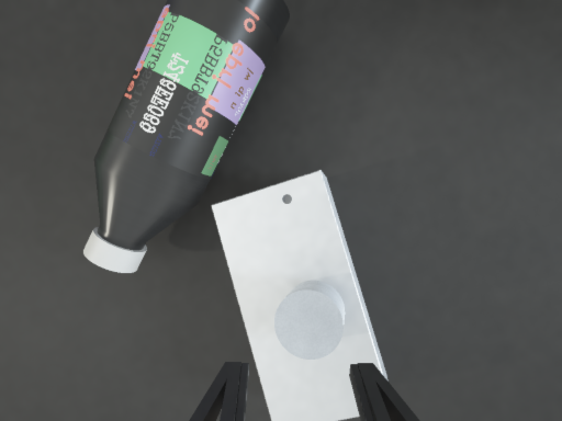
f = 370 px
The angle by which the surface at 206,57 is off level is 29°.
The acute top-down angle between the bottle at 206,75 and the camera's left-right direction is 62°.
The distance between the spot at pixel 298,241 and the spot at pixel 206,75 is 90 millimeters.
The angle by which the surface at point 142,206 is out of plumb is 47°.
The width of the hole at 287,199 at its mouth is 5 millimeters.
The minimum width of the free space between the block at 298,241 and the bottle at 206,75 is 12 millimeters.
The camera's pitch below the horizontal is 79°.
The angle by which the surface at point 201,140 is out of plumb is 31°.
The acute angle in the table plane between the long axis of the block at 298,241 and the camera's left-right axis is 73°.
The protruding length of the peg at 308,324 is 24 millimeters.
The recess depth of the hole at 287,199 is 6 millimeters.
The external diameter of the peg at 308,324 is 29 millimeters.
